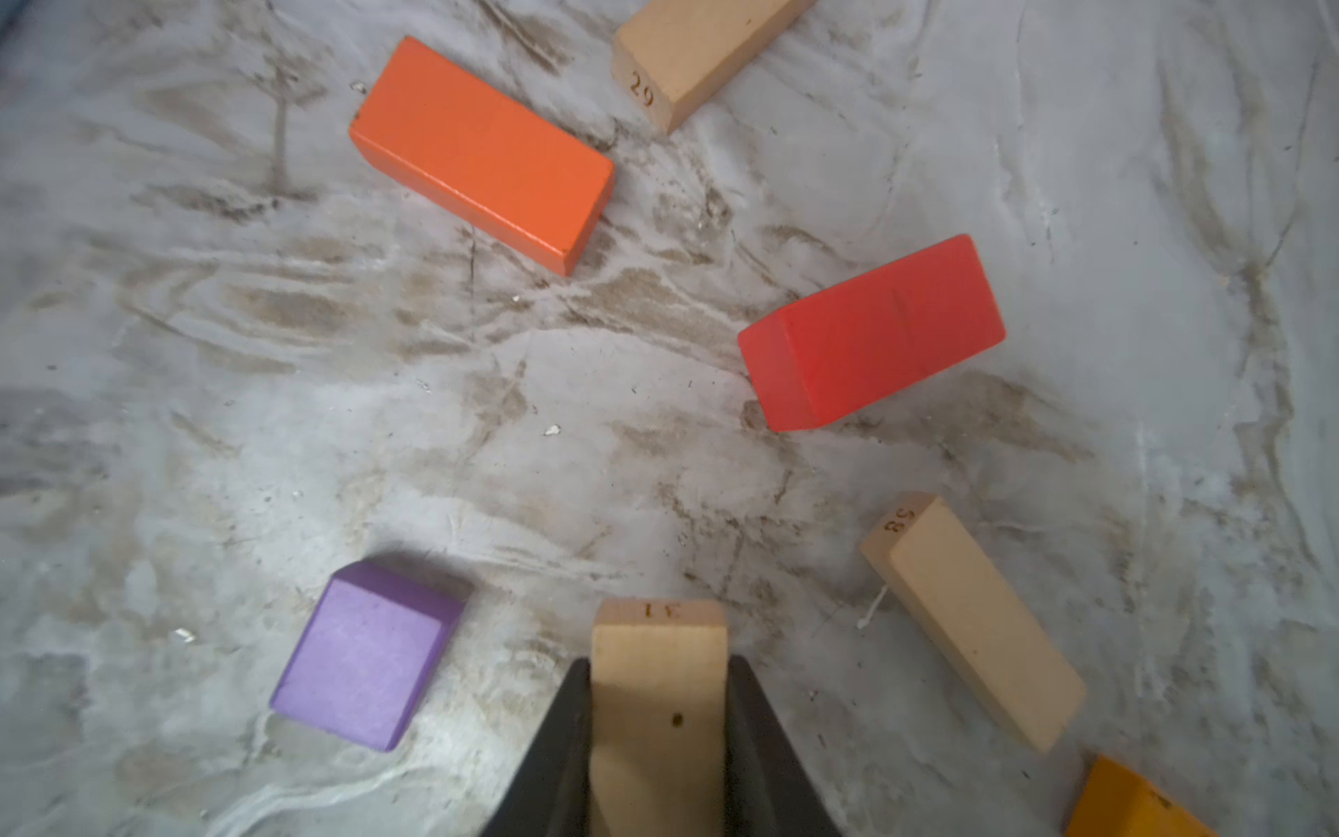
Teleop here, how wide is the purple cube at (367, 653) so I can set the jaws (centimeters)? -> It's about 3.0 cm across.
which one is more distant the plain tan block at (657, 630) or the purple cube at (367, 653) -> That would be the purple cube.
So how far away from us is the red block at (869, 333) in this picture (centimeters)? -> Somewhere near 11.9 cm.
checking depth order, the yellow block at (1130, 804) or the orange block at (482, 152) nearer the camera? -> That would be the orange block.
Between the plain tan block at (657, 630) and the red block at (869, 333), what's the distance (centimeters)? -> Roughly 8.4 cm in a straight line.
